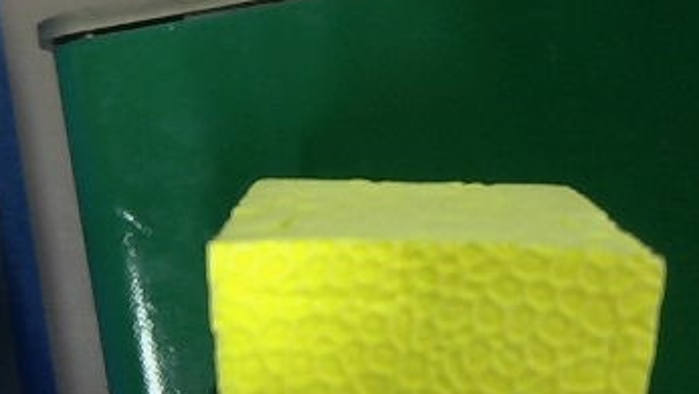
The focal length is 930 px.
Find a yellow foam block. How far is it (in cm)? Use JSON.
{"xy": [435, 346], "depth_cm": 12.8}
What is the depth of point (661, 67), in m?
0.22
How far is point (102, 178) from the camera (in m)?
0.21
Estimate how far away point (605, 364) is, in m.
0.13
